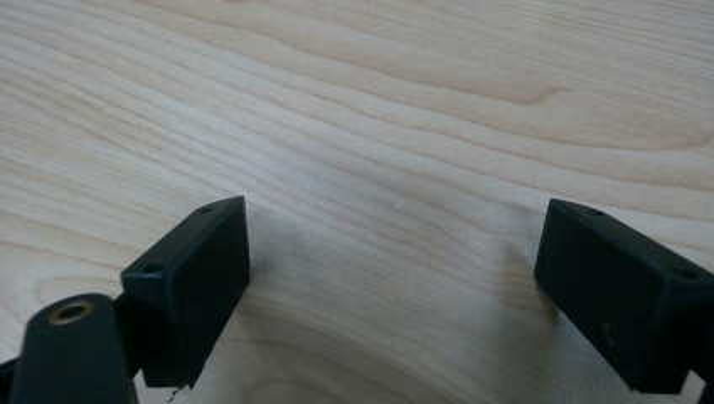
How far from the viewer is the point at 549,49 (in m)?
0.142

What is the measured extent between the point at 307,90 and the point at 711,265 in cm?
13.4

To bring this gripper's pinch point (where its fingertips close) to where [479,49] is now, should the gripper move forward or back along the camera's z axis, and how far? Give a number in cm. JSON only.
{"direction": "forward", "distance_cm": 3.0}

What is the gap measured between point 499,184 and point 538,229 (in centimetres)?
1.8

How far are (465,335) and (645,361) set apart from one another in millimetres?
39

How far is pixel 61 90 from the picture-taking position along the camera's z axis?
13.4 centimetres

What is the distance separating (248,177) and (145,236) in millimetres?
34

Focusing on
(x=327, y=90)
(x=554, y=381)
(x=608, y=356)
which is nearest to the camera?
(x=608, y=356)

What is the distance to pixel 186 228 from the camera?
73 millimetres

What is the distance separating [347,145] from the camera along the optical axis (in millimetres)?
121

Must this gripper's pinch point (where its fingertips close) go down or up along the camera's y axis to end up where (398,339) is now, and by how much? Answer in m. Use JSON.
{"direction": "down", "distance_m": 0.028}

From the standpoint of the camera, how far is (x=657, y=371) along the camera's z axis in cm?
6.0

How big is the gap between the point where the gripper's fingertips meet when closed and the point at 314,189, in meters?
0.024

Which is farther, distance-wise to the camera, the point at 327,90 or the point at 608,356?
the point at 327,90

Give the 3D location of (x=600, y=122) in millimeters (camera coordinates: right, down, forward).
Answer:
(84, -27, 125)

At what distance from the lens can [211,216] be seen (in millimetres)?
78

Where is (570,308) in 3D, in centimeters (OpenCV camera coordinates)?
(4.6, 2.3, 7.8)

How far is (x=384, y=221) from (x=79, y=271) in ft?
0.285

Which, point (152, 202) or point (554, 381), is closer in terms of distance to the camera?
point (554, 381)

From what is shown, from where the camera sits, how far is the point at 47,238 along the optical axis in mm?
106

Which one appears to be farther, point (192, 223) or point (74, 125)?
point (74, 125)

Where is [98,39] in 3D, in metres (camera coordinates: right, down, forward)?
(-0.105, -0.066, 0.147)

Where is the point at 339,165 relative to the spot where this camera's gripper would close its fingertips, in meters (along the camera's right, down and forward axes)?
(-0.014, -0.018, 0.005)

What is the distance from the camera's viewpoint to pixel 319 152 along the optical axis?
0.395ft

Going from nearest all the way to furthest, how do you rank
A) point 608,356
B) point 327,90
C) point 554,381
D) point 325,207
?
point 608,356
point 554,381
point 325,207
point 327,90

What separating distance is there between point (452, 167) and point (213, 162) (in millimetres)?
77

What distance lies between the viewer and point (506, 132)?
0.124 metres
